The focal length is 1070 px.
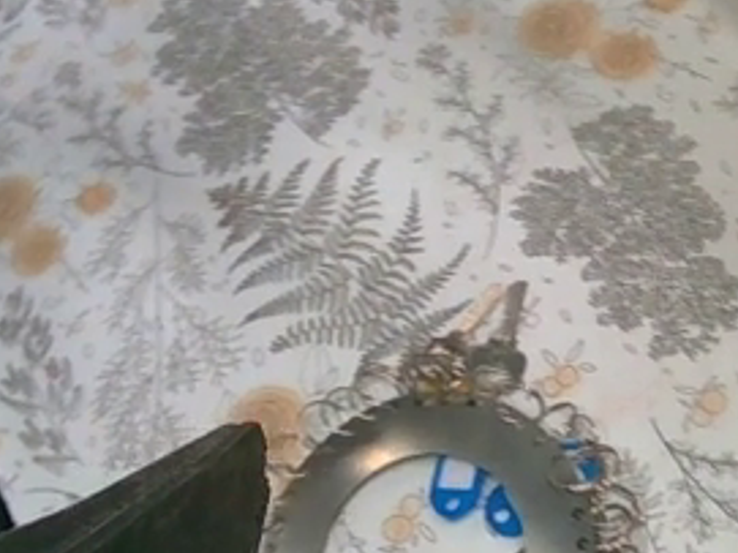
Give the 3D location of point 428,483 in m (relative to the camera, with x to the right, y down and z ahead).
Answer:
(0.025, 0.084, 0.435)

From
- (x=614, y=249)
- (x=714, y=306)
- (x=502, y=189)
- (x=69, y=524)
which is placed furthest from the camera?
(x=502, y=189)

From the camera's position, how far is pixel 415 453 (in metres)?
0.440

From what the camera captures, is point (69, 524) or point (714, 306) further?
point (714, 306)

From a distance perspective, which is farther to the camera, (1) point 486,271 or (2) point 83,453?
(2) point 83,453

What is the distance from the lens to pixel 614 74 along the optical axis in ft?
1.634

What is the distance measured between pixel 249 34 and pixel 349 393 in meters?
0.230

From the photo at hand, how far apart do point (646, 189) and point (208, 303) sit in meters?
0.210

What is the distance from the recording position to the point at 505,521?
16.24 inches

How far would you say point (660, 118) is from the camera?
476mm

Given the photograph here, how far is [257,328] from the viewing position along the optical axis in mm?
504

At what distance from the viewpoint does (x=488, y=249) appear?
1.565 feet

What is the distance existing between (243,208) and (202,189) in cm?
2.9

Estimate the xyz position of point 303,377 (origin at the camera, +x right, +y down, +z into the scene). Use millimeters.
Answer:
(-27, 44, 482)

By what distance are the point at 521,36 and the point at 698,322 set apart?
0.602 ft

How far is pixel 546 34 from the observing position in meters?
0.525

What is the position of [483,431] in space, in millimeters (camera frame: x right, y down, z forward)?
(46, 62, 429)

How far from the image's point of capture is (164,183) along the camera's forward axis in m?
0.569

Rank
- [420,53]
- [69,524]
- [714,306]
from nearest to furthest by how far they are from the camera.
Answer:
[69,524], [714,306], [420,53]

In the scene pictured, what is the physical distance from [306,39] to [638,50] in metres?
0.180

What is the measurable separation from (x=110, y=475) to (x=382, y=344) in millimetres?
134

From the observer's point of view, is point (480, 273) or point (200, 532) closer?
point (200, 532)

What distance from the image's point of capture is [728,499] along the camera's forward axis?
1.262ft
